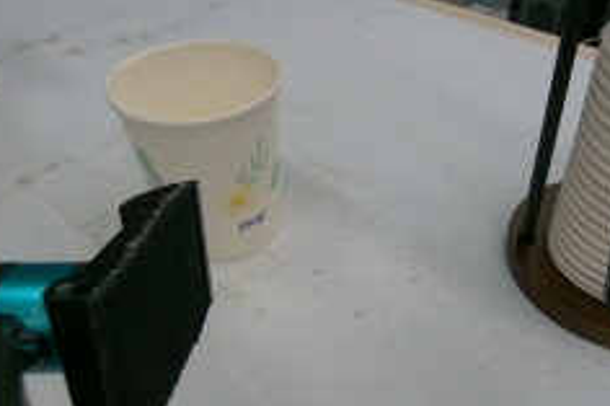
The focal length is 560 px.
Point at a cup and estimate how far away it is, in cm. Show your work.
Pixel: (192, 94)
Endpoints: (174, 44), (271, 238)
Size in pixels = sqrt((271 - 174)^2 + (238 - 44)^2) = 217 px
Physical size: about 9.8 cm
Distance = focal length * physical size / size in pixels = 560 * 9.8 / 217 = 25.3 cm
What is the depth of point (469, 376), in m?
0.218
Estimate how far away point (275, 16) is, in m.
0.494
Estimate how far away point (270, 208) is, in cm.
26.3
